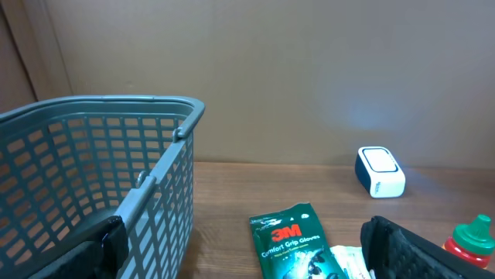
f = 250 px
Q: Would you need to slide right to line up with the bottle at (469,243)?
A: Yep
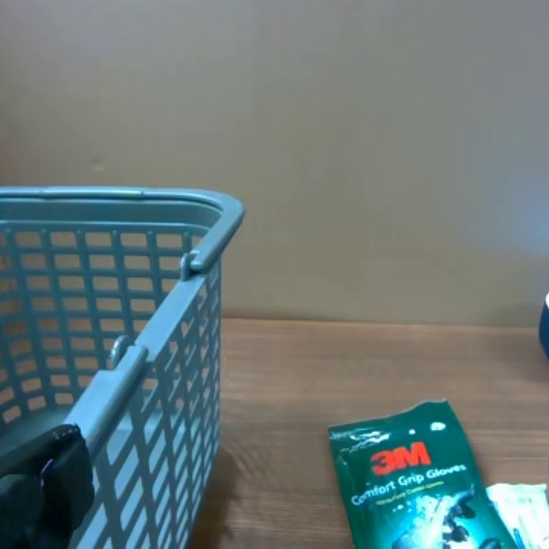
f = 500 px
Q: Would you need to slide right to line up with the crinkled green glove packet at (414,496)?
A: Yep
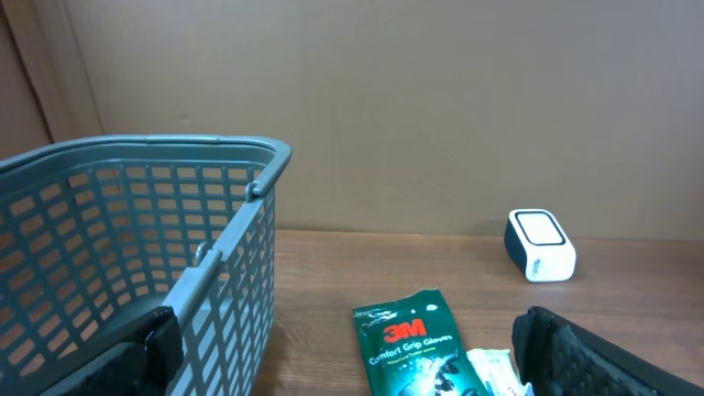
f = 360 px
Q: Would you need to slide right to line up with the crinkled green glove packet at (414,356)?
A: Yep
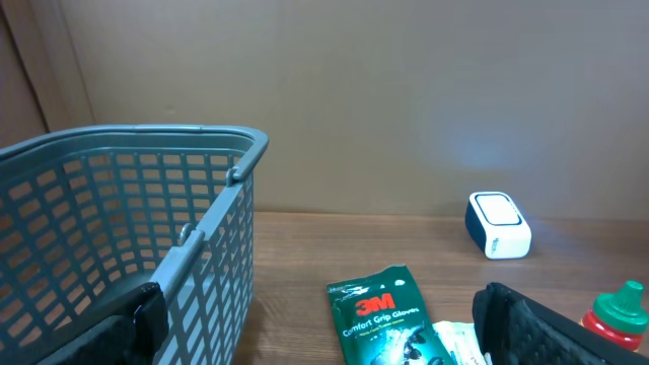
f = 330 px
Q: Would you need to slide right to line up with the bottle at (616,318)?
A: Yep
